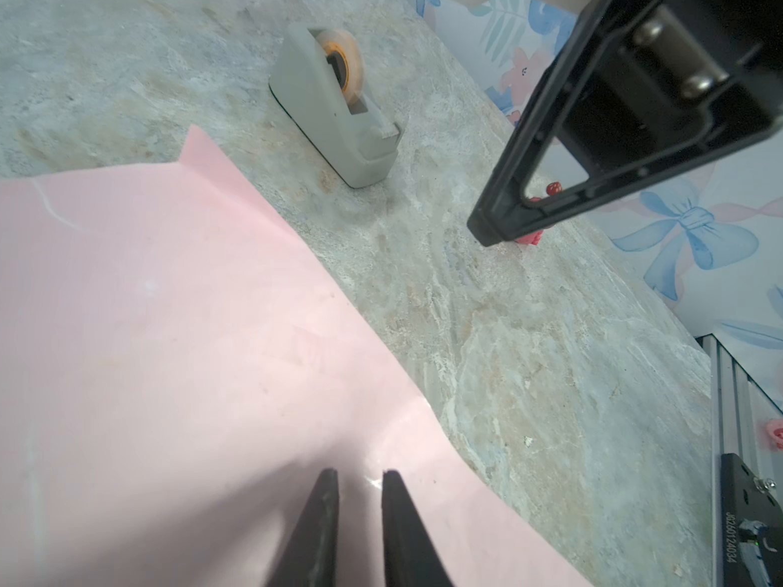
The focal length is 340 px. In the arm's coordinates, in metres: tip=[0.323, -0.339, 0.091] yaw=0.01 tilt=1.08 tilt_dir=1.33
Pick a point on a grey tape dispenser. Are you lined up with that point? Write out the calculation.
Grey tape dispenser: at (331, 101)
Spot straight below the gripper: (290, 495)
Offset right in the picture ≈ -0.007 m (measured parallel to the ground, though from here the point appears right of the landing spot)
Offset up in the picture ≈ 0.240 m
Picture right, in the arm's axes = (cos(yaw), sin(yaw)) = (cos(0.01), sin(0.01)) = (1.000, 0.010)
Picture up, in the arm's axes = (-sin(yaw), cos(yaw)) = (-0.010, 1.000)
Move = offset right * picture right + offset up * picture up = -0.007 * (1.000, 0.010) + 0.240 * (-0.010, 1.000) = (-0.009, 0.240) m
Goal = tip + move = (0.323, -0.339) + (-0.009, 0.240) = (0.314, -0.099) m
Distance to move = sqrt((-0.009)^2 + 0.240^2) = 0.240 m
Lined up (within 0.02 m)? 0.240 >= 0.02, so no
